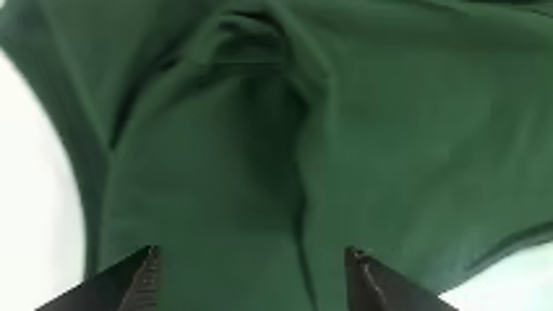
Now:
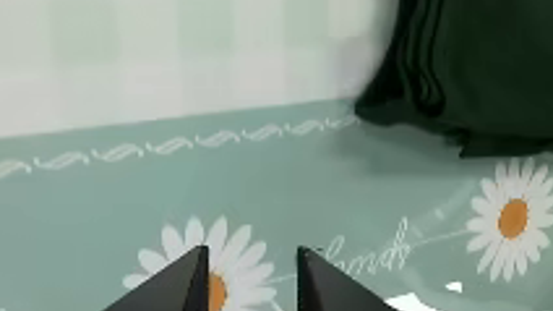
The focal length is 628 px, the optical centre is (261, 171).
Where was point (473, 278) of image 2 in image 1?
out of view
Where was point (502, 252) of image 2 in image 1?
out of view
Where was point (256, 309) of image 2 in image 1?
out of view
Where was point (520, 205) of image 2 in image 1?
out of view
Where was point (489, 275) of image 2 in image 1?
out of view
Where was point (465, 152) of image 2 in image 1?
out of view
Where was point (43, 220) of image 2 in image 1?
out of view
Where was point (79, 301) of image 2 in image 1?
out of view
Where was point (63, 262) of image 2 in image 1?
out of view
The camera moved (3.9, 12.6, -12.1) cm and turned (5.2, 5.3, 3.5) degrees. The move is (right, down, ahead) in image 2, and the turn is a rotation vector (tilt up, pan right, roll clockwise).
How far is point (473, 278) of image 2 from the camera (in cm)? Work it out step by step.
Same point in image 1: out of view, so can't triangulate
Estimated depth: about 56.0 cm
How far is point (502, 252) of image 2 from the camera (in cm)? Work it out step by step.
Same point in image 1: out of view, so can't triangulate
Estimated depth: about 57.1 cm
